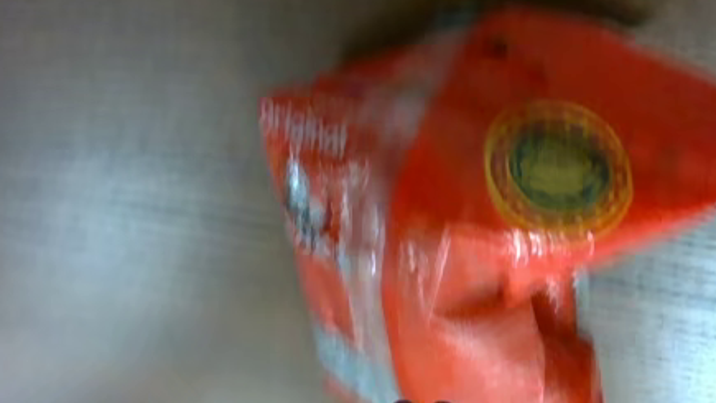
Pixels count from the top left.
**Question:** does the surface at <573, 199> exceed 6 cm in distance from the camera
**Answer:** Yes.

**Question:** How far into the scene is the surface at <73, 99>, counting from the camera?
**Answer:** About 19.4 cm.

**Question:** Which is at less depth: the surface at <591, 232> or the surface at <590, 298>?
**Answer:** The surface at <591, 232>.

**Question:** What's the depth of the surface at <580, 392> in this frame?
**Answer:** About 13.0 cm.

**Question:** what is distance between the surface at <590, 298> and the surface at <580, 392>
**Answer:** About 4.0 cm.

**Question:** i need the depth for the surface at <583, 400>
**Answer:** About 13.0 cm.

